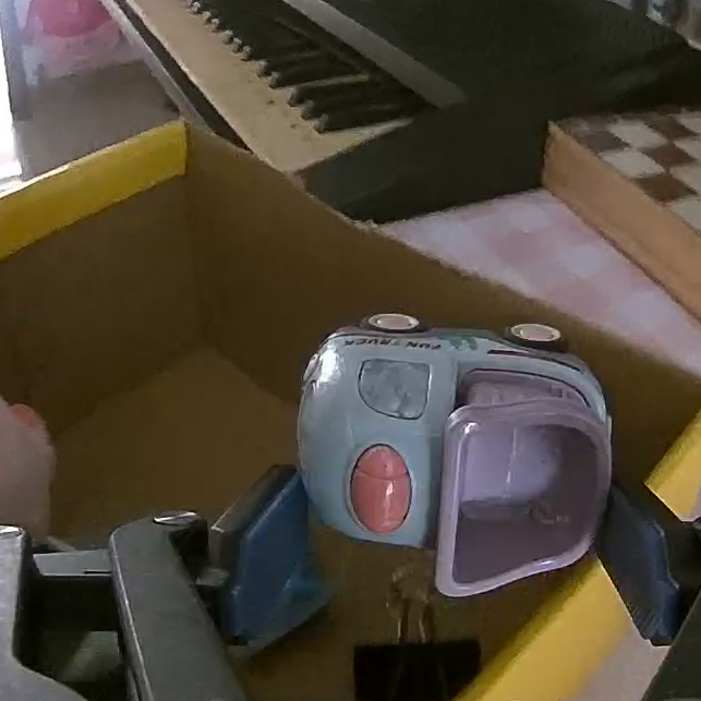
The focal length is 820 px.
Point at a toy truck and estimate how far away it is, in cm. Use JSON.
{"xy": [455, 438], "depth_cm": 11.5}
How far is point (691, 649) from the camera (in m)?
0.066
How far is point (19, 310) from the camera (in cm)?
28.2
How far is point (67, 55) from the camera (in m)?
2.240
